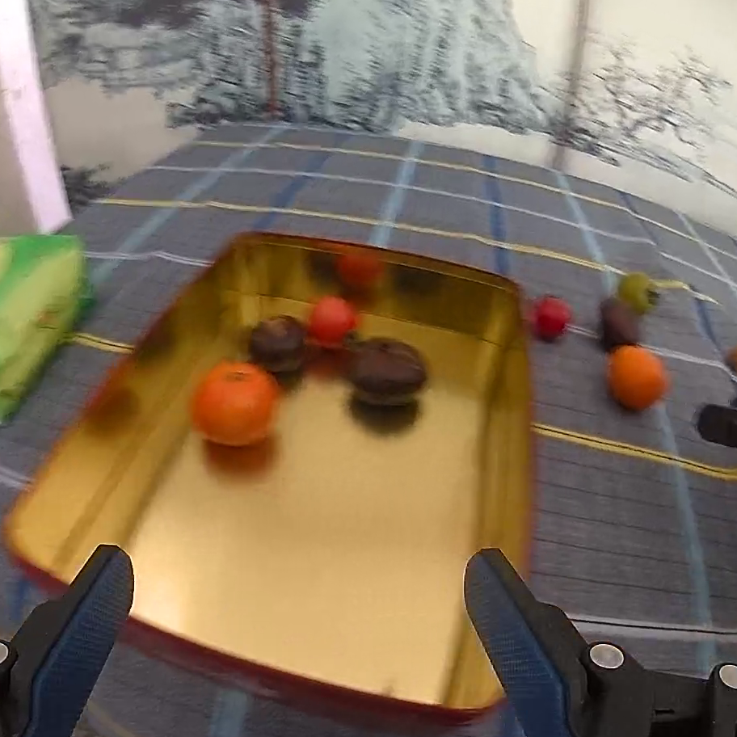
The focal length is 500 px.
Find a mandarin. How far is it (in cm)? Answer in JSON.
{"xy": [235, 404], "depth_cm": 21.9}
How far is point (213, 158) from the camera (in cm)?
55.5
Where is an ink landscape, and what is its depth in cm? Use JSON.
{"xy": [336, 16], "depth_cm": 58.9}
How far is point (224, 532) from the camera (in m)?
0.210
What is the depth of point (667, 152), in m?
0.567
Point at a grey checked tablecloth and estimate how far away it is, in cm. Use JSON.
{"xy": [651, 517], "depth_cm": 20.7}
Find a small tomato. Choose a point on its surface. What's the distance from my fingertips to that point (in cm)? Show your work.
Where the fingertips would meet: at (295, 547), depth ≈ 13.1 cm
Small tomato: at (332, 319), depth ≈ 27.0 cm
Ahead = object depth - fingertip depth = 27.0 - 13.1 = 13.9 cm
Right of the fingertips ≈ 2.0 cm
Down from the fingertips ≈ -8.9 cm
Total distance = √(ahead² + right² + down²) = √(13.9² + 2.0² + (-8.9)²) = 16.6 cm
